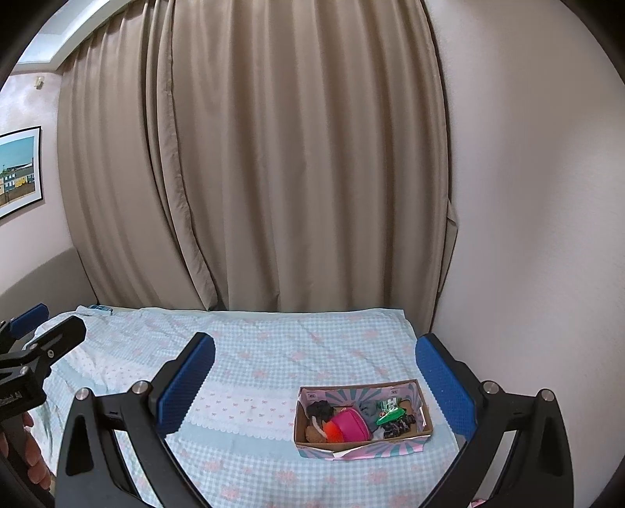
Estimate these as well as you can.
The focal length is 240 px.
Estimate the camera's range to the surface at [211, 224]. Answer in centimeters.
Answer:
92.3 centimeters
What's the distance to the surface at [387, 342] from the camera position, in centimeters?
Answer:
76.8 centimeters
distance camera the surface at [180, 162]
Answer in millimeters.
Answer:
789 millimeters
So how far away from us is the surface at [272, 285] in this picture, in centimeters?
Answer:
105.8 centimeters
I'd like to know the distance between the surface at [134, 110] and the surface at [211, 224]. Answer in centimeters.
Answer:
64.0 centimeters
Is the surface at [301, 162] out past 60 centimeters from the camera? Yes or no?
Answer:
Yes
